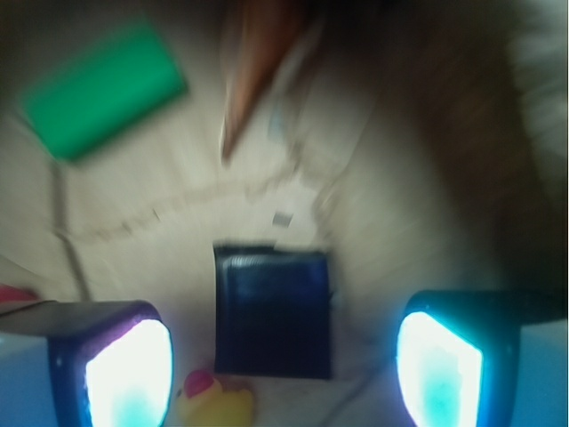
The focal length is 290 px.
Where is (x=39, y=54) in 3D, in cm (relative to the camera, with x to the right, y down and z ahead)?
(-10.9, -7.7, 12.5)

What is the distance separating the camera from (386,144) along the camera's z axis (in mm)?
131

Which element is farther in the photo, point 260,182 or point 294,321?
point 260,182

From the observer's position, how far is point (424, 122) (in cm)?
13.0

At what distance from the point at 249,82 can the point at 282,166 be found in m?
0.039

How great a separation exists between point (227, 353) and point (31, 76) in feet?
0.502

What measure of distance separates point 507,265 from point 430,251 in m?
0.038

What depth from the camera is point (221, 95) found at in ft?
0.432

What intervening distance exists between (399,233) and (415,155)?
36 millimetres

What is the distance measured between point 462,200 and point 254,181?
0.094 metres

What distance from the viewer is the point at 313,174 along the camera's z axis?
0.427 ft

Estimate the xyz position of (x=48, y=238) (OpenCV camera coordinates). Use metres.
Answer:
(-0.100, 0.009, 0.126)

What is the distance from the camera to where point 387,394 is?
0.404 ft

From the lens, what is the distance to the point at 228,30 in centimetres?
12.8

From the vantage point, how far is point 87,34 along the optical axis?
0.127m

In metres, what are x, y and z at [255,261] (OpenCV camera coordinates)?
(-0.005, 0.015, 0.104)

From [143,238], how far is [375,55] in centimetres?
13.5

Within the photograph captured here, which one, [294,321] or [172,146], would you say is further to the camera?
[172,146]

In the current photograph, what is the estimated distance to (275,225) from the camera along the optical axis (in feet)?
0.423

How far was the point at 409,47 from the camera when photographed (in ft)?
0.430
